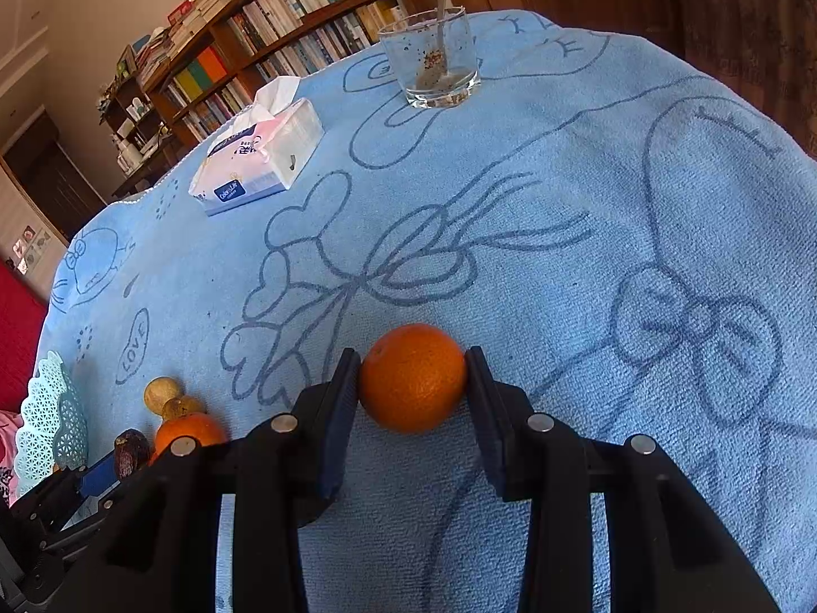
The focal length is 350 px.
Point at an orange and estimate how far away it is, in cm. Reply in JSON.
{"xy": [413, 371], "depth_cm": 10.3}
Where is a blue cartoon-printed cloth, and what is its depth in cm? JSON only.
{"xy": [646, 258], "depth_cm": 12.0}
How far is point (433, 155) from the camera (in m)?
0.222
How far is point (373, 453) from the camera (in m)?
0.122
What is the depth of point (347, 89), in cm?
37.2
